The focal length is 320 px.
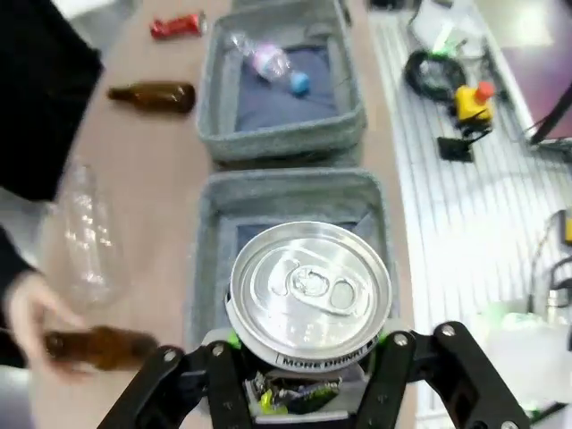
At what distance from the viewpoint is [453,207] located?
572 millimetres

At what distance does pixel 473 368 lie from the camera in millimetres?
79

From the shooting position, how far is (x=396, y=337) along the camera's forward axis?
0.340 feet

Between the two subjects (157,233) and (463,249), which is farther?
(463,249)

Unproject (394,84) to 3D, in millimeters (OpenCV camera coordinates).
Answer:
(257, -318, 692)

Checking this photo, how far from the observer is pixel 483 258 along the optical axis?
528 mm

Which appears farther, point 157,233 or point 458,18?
point 458,18

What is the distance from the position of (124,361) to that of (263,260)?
0.309 meters

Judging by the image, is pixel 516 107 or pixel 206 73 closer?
pixel 206 73

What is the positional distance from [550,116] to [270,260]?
59.4 cm

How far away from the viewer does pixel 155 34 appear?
603mm

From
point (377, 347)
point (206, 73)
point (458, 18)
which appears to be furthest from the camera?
point (458, 18)

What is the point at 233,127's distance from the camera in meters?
0.501

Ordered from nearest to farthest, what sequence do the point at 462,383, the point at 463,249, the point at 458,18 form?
the point at 462,383
the point at 463,249
the point at 458,18

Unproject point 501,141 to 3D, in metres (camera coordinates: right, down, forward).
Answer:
(0.494, -0.178, 0.613)

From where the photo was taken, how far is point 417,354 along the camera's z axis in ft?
0.324

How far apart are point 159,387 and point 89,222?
474mm

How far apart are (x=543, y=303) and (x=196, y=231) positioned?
0.615 meters

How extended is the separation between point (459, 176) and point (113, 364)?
0.668 m

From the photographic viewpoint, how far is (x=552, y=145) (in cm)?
57.5

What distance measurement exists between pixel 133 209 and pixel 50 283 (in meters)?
0.209

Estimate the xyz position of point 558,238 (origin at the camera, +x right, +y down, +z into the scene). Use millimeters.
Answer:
(581, 40, 516)

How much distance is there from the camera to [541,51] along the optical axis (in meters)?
0.591
